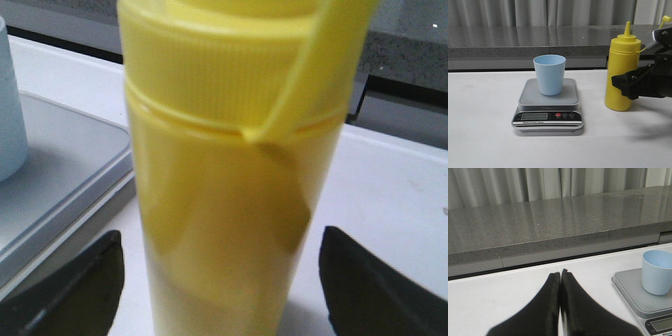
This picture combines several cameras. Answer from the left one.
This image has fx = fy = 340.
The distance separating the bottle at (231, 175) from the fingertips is 4.2 cm.
